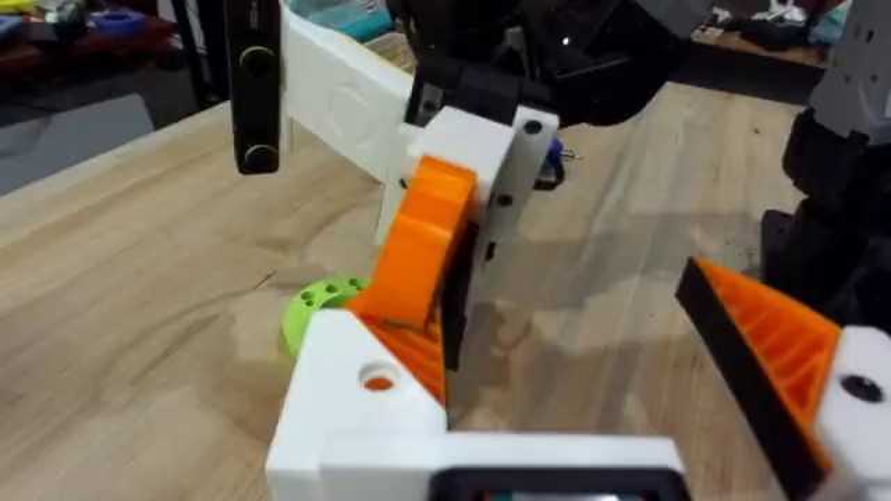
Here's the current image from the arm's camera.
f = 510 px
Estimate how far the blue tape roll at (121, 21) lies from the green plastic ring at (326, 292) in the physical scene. About 1452 mm
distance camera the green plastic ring About 390 mm
